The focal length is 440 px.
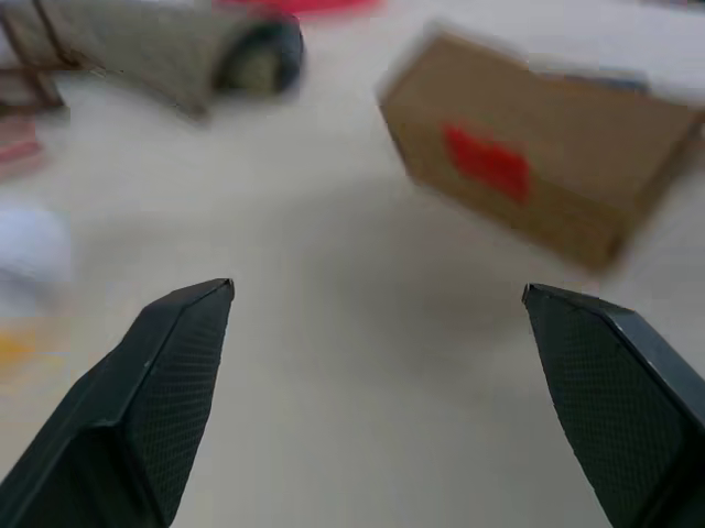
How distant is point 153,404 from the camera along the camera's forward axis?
0.203 ft

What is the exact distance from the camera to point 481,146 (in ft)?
0.711

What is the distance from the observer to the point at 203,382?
0.081m

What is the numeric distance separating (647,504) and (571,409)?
0.021m

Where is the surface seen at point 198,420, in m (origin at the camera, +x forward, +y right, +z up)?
(0.079, -0.028, -0.028)

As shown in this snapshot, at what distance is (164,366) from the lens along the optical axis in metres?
0.065

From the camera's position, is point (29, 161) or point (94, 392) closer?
point (94, 392)

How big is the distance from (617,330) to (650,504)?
2.5 centimetres

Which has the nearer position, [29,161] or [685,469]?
[685,469]

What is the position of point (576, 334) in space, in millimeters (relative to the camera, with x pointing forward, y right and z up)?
(80, 42, -13)

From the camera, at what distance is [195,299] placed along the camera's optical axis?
80 millimetres

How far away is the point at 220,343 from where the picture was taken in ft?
0.312

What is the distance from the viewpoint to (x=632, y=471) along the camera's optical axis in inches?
2.54

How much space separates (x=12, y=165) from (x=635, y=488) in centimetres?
42.1

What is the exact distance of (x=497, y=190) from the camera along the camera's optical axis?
9.62 inches

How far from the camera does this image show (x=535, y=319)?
0.098m

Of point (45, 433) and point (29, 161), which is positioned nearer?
point (45, 433)

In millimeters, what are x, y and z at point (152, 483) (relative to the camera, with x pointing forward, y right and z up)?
(61, -29, -31)

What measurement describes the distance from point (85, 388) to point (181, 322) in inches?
0.65

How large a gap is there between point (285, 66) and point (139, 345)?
0.385m
